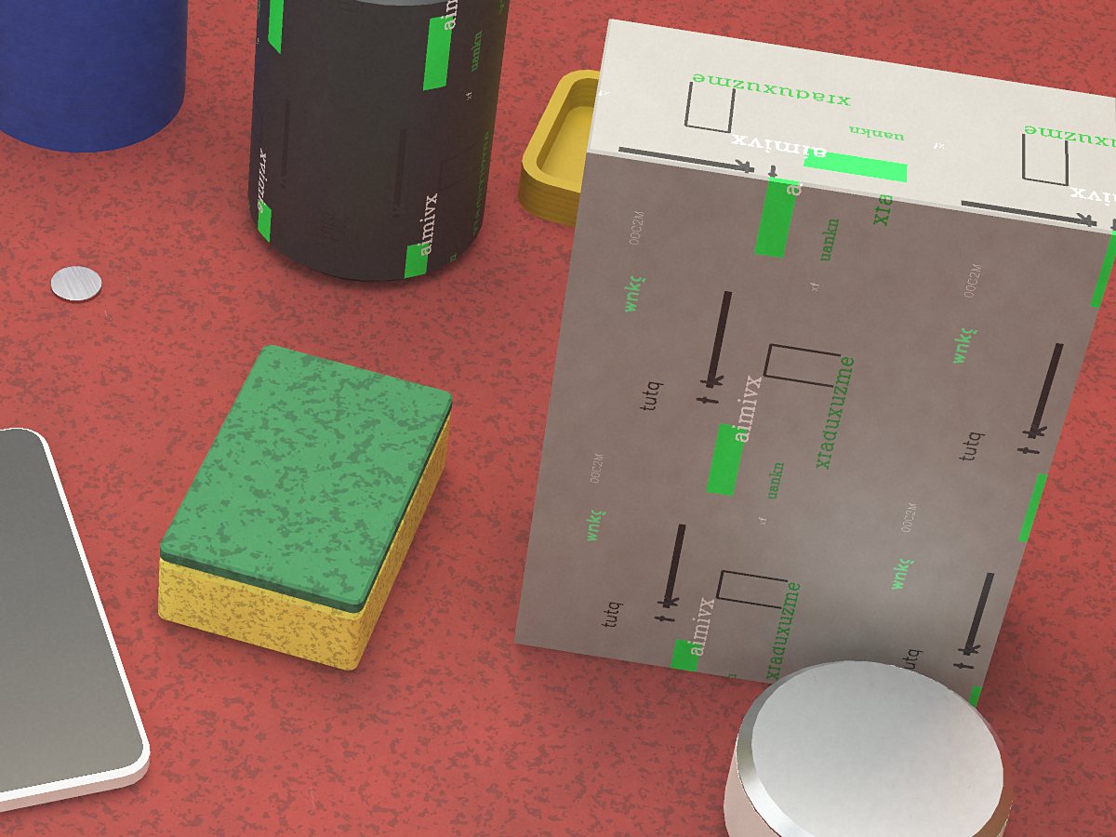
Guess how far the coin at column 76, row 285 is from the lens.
About 109.3 cm
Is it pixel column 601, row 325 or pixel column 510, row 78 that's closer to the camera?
Pixel column 601, row 325
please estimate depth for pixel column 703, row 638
About 98.3 cm
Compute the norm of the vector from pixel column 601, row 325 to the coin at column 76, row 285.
About 26.9 cm
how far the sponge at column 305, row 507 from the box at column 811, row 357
About 18.2 cm
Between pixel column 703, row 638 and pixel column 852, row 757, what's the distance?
About 7.5 cm
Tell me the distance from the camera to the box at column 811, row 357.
About 89.6 cm
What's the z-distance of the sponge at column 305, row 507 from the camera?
About 98.2 cm
